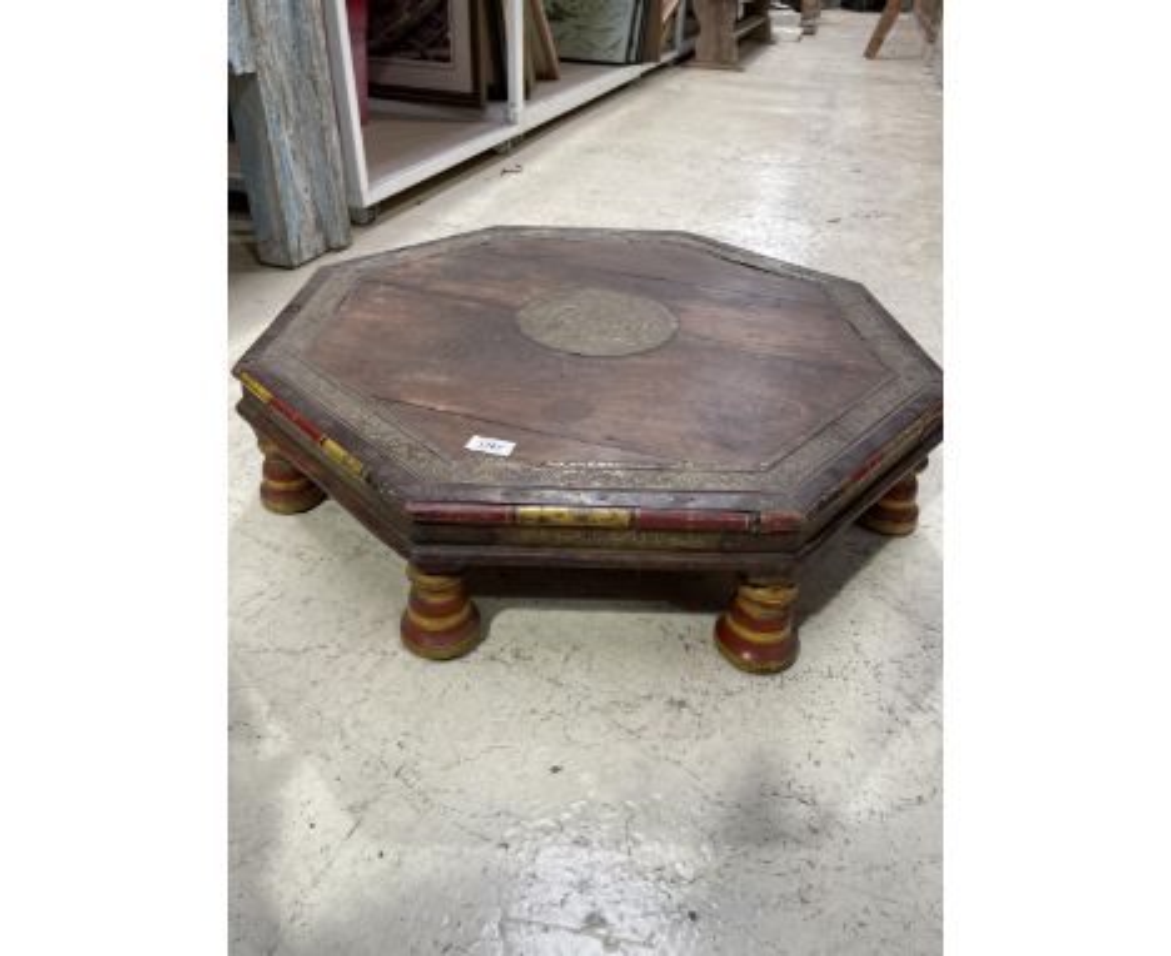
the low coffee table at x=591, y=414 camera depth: 45.5 inches.
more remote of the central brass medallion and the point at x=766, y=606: The central brass medallion.
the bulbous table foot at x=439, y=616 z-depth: 45.7 inches.
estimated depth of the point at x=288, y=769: 42.4 inches.
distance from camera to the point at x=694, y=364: 49.2 inches.
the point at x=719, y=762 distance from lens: 43.3 inches.
